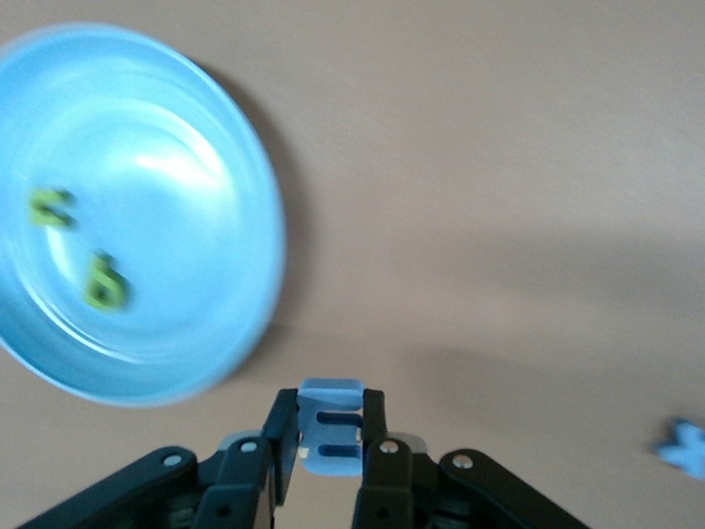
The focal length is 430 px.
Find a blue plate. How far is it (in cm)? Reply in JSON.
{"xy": [143, 215], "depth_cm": 24.4}
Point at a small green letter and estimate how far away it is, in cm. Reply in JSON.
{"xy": [106, 291], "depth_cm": 25.3}
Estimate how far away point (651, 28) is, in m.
0.20
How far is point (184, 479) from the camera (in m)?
0.11
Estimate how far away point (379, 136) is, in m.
0.22
